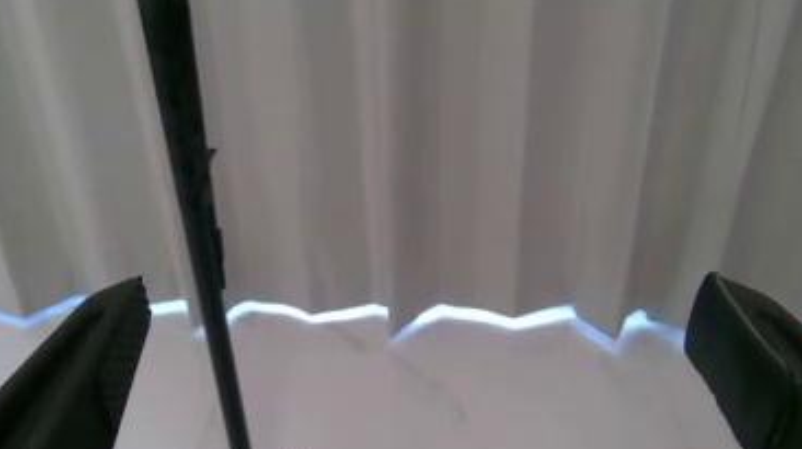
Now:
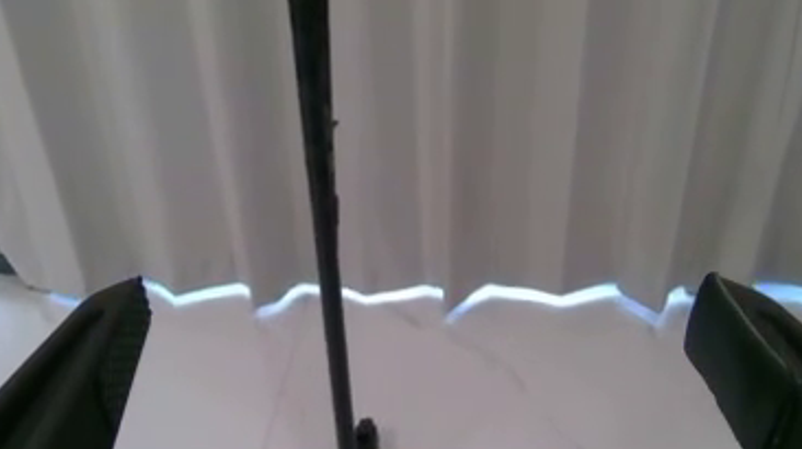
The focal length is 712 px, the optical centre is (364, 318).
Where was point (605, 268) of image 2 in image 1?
[561, 289]
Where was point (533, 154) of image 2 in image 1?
[482, 170]
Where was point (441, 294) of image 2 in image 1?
[387, 314]
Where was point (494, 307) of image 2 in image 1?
[443, 329]
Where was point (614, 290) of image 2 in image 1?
[570, 312]
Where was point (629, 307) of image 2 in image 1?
[586, 332]
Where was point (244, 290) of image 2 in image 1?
[183, 307]
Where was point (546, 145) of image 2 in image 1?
[495, 161]
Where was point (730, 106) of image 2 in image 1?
[689, 122]
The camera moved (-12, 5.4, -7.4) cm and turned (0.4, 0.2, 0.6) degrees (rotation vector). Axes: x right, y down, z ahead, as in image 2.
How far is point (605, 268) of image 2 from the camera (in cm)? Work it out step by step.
Same point in image 1: (561, 289)
Lens distortion: small
Without the rotation = (561, 289) rotated by (-0.4, -0.2, -0.6) degrees = (558, 292)
Disparity in x = 558 - 605 = -47 px
Pixels from centre = 558 - 364 = 194 px
Depth = (focal length · move right - pixels from centre · move ahead) / disparity = (712 · (-12) - 194 · (-7.4)) / (-47) = (-8544 - (-1435.6)) / (-47) = -7108.4 / (-47) = 151.2 cm
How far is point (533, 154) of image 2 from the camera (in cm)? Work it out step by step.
Same point in image 1: (482, 170)
Lens distortion: small
Without the rotation = (482, 170) rotated by (-0.4, -0.2, -0.6) degrees = (478, 174)
Disparity in x = 478 - 533 = -55 px
Pixels from centre = 478 - 364 = 114 px
Depth = (focal length · move right - pixels from centre · move ahead) / disparity = (712 · (-12) - 114 · (-7.4)) / (-55) = (-8544 - (-843.6)) / (-55) = -7700.4 / (-55) = 140.0 cm
